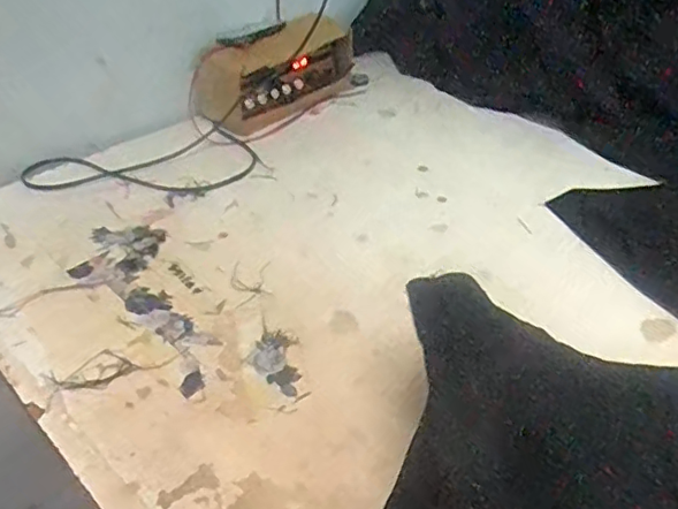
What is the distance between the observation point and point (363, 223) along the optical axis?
1.959 ft

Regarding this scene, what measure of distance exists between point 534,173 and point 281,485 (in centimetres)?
40.7

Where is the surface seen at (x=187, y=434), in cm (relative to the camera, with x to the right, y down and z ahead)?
(-9.9, 11.7, 42.3)

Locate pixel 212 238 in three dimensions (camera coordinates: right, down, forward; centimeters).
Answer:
(-11.4, -1.4, 58.5)

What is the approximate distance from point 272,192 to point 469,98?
12.66 inches

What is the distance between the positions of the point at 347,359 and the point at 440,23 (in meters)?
0.559

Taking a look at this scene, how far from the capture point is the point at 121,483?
39.6 centimetres

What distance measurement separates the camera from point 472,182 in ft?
2.106

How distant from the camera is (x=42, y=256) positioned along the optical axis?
55.5 centimetres

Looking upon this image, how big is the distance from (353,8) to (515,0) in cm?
20.8

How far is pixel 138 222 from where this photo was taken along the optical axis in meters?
0.598

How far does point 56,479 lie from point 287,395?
60.0 centimetres

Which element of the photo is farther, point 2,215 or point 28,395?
point 2,215

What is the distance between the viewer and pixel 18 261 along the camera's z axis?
21.85 inches

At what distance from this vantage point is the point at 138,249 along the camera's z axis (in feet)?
1.861

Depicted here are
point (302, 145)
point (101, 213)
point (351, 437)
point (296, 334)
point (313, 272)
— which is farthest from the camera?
point (302, 145)

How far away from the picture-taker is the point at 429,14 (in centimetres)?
86.4

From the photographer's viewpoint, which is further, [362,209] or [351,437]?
[362,209]

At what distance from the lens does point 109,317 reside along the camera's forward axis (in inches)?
19.84

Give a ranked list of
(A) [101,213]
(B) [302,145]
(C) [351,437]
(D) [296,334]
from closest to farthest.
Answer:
1. (C) [351,437]
2. (D) [296,334]
3. (A) [101,213]
4. (B) [302,145]

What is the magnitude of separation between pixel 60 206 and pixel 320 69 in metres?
0.343

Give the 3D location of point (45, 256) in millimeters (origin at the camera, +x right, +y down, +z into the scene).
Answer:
(-249, 2, 554)

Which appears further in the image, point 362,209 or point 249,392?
point 362,209
